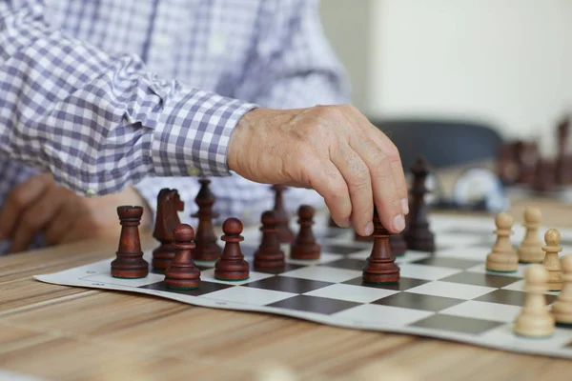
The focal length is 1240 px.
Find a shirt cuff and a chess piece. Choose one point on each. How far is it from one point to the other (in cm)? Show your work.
Shirt cuff: at (195, 134), depth ≈ 106.4 cm
Chess piece: at (418, 211), depth ≈ 119.5 cm
Difference in the image plane ≈ 21.7 cm
Depth difference = 119.5 - 106.4 = 13.1 cm
Total distance = √(difference in the image plane² + depth difference²) = √(21.7² + 13.1²) = 25.3 cm
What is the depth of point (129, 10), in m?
1.431
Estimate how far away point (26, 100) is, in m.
1.144
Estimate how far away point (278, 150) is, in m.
1.009
